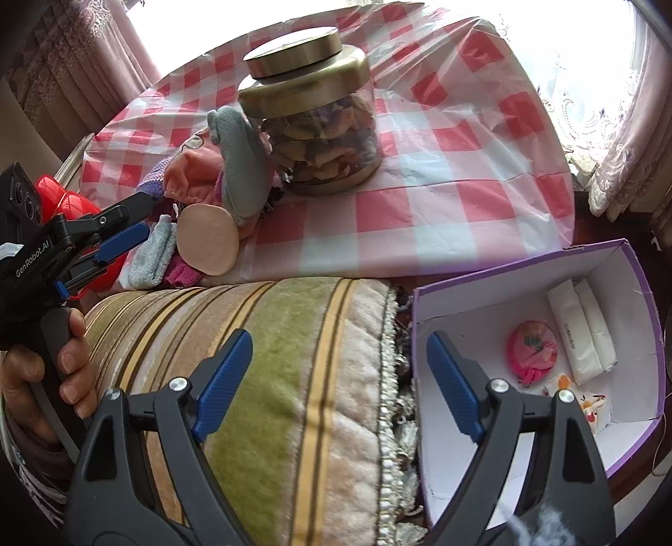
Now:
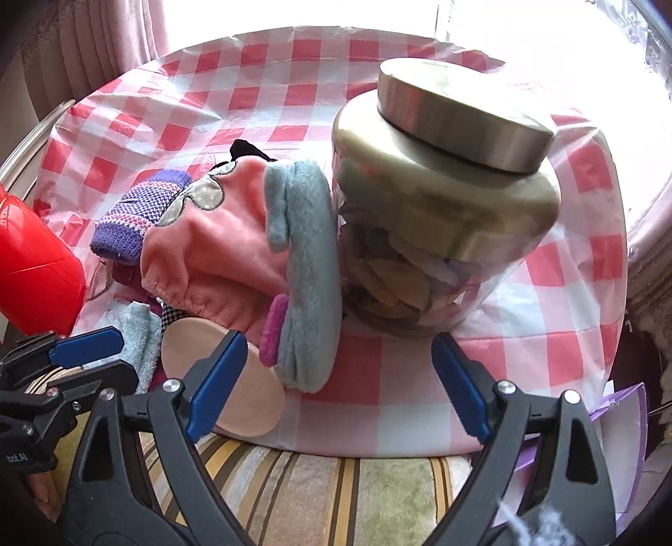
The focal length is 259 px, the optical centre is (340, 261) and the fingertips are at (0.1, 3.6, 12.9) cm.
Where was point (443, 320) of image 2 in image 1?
[337, 172]
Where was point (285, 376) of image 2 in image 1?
[229, 211]
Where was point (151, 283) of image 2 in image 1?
[169, 189]
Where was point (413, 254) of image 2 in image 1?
[287, 130]
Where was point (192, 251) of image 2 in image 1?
[189, 169]
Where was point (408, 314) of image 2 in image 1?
[309, 173]
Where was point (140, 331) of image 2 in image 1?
[164, 229]
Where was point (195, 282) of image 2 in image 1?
[192, 186]
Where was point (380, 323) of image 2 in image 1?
[302, 189]
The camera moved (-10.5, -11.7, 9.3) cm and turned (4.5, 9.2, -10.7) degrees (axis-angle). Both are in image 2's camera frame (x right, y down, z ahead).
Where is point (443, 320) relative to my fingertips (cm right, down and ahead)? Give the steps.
In image 1: (337, 172)
Lens distortion: small
Corrected for the turn = (337, 172) rotated by (-4.5, -9.2, 10.7) degrees = (310, 190)
Shift in x = 310 − 443 = -133 px
Pixels from centre = 310 − 340 = -30 px
Depth = (focal length × move right − pixels from centre × move ahead) / shift = (259 × (-10.5) − (-30) × 9.3) / (-133) = (-2719.5 − (-279)) / (-133) = -2440.5 / (-133) = 18.3 cm
Right of the camera ≈ 7.9 cm
Down from the camera ≈ 4.5 cm
From the fingertips = (right, down, depth) − fingertips = (7.9, 4.5, 18.3) − (0.1, 3.6, 12.9) = (7.8, 0.9, 5.4) cm
Is that point where the fingertips would close? no
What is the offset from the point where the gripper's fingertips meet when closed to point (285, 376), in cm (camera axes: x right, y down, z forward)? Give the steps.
In image 1: (229, 211)
Lens distortion: too large to triangulate
Depth ≈ 11.8 cm
Right of the camera ≈ -2.7 cm
Down from the camera ≈ 5.8 cm
From the fingertips = (right, down, depth) − fingertips = (-2.7, 5.8, 11.8) − (0.1, 3.6, 12.9) = (-2.8, 2.2, -1.1) cm
Is that point where the fingertips would close? maybe
